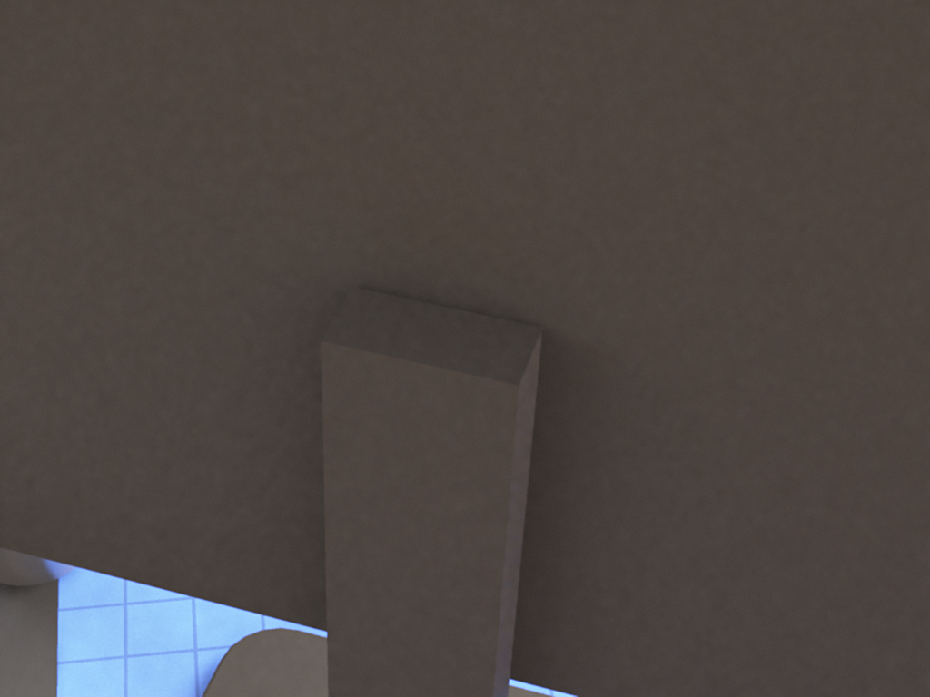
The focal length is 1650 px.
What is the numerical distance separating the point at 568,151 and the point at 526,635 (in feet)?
0.615

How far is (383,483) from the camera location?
18.51 inches

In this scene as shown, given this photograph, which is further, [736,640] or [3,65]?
[736,640]

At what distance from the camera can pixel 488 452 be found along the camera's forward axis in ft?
1.479

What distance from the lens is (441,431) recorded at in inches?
17.75

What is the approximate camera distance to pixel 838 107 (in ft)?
1.265

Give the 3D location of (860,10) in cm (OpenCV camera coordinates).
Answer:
(8.8, -7.6, 36.9)

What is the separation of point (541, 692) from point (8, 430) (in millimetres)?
271

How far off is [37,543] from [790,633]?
0.858ft

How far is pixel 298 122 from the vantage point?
1.420 feet

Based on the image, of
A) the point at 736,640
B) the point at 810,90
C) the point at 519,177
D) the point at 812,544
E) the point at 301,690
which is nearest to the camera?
the point at 810,90

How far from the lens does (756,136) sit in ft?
1.301

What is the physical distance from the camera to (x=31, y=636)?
71.4cm

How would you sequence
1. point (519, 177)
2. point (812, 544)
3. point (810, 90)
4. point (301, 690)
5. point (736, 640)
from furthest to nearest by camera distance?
point (301, 690), point (736, 640), point (812, 544), point (519, 177), point (810, 90)

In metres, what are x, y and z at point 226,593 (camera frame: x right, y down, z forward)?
(-0.082, 0.084, 0.567)

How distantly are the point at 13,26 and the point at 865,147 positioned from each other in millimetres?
224

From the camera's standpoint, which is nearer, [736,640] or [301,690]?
[736,640]

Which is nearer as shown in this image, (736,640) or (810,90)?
(810,90)

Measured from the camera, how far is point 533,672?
546 mm

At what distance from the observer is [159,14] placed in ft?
1.390

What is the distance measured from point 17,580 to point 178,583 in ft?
0.627

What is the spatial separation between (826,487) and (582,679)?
0.407 feet

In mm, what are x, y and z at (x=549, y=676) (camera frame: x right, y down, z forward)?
(28, 108, 545)
